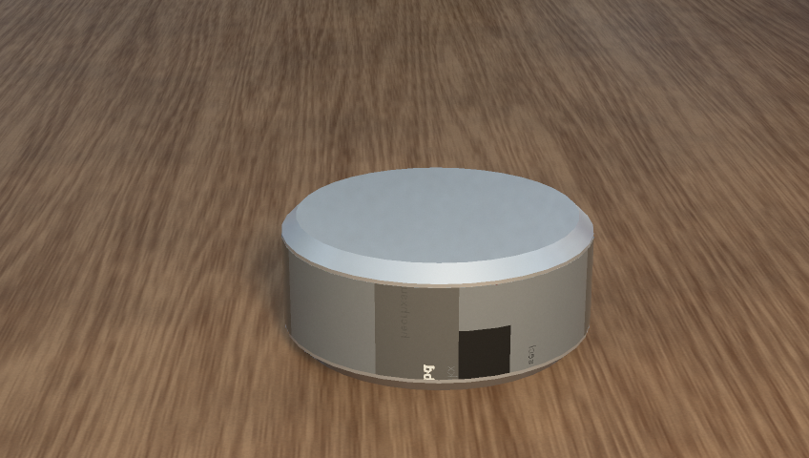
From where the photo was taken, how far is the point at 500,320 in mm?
358

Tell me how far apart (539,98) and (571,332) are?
0.270 metres

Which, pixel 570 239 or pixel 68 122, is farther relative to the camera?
pixel 68 122

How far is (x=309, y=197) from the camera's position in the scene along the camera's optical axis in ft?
1.317

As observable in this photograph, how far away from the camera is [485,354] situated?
0.360 metres

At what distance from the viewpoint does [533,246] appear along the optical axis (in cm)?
36.5

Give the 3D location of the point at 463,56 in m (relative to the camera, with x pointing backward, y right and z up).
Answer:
(-0.707, 0.029, 0.085)

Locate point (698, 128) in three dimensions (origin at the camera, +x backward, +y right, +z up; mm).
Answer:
(-588, 121, 41)

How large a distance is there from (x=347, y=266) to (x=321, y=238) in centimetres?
1.5

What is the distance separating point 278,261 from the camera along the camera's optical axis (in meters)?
0.450

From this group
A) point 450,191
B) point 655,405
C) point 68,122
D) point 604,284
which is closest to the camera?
point 655,405

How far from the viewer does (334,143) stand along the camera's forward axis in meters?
0.570

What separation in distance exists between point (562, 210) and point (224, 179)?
0.176 metres

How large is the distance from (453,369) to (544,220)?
0.165 feet

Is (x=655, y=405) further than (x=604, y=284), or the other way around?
(x=604, y=284)

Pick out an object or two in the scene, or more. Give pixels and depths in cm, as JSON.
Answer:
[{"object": "can", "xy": [437, 277], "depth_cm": 35.3}]

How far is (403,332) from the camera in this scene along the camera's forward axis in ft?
1.173

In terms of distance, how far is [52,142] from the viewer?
1.878 ft
